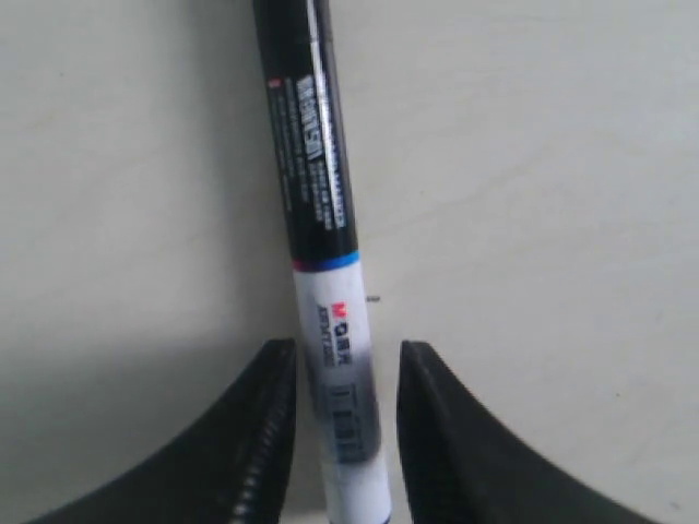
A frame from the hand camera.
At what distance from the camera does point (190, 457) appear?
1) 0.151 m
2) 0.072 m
2)
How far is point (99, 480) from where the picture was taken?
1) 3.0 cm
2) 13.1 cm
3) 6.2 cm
2)
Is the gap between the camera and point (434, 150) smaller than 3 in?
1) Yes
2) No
2)
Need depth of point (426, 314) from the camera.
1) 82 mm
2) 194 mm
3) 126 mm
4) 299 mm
3)
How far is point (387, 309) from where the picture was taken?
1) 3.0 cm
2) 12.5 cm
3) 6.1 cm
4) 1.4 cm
2)
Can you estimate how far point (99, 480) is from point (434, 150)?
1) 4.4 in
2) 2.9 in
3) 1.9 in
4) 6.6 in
1)
